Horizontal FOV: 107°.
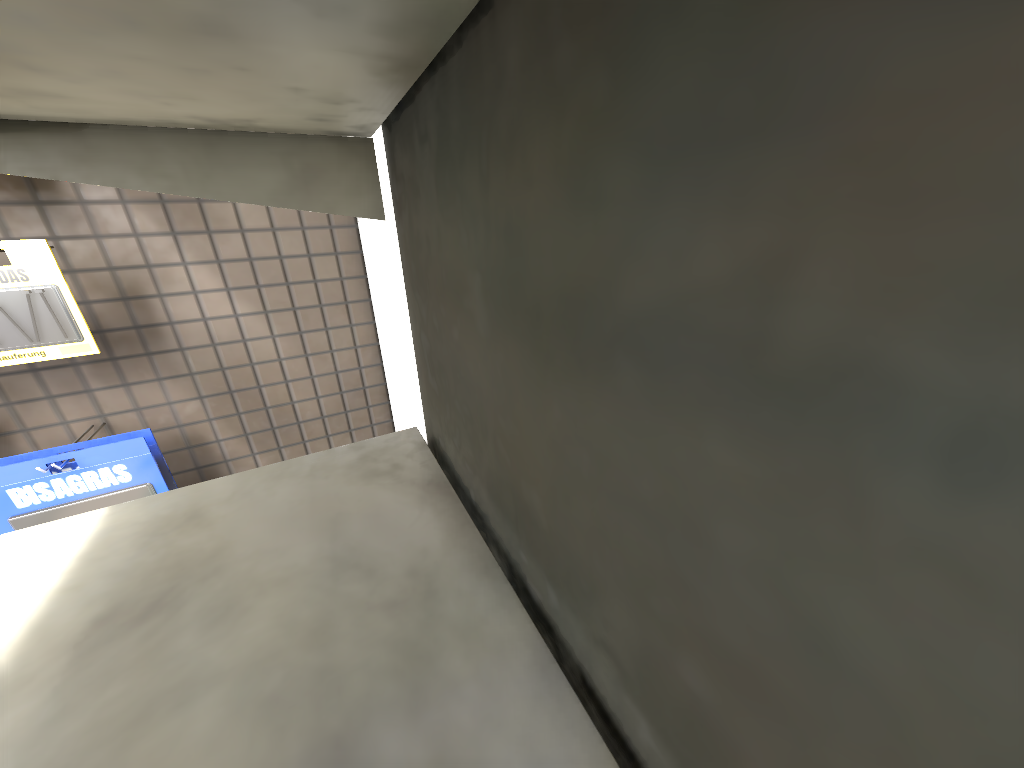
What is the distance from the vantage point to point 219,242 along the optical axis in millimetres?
689

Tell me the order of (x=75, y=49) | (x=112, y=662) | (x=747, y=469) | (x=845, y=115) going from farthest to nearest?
1. (x=112, y=662)
2. (x=75, y=49)
3. (x=747, y=469)
4. (x=845, y=115)

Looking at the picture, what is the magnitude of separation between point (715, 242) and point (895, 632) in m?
0.083

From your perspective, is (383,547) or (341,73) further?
(383,547)

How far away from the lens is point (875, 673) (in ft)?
0.245

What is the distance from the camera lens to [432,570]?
9.96 inches

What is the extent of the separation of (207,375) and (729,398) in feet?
3.024

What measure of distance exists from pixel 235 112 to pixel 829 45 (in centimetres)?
31.1

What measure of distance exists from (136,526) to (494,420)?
1.008ft

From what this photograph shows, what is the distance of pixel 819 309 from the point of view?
0.230 ft

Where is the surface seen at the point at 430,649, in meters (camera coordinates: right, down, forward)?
(-0.044, 0.143, 0.206)

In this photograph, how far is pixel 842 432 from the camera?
0.071 m

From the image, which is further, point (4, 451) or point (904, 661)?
point (4, 451)

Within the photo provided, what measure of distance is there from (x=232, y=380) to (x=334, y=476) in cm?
58.4

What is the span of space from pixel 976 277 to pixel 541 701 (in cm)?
21.6

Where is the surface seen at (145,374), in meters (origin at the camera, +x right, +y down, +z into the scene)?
(-0.674, -0.017, 0.703)

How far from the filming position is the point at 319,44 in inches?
6.15

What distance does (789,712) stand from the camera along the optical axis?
0.094 m

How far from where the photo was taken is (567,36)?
0.366 ft

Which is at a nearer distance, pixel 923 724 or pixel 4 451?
pixel 923 724

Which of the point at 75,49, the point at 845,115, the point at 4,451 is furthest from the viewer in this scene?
the point at 4,451

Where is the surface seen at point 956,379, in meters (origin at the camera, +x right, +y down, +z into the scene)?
(0.066, -0.001, 0.057)

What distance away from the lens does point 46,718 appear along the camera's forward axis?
0.183 meters
